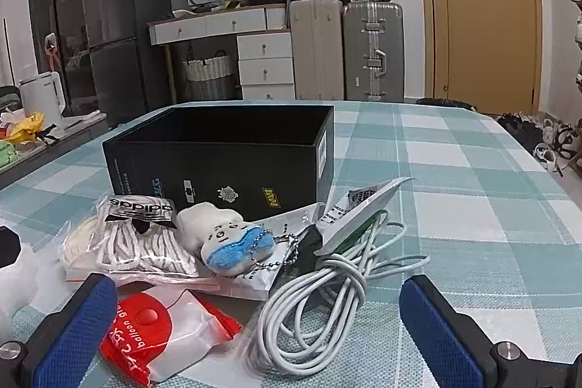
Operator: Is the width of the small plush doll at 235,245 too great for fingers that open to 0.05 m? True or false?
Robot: false
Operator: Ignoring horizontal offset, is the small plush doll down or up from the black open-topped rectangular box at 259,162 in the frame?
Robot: down
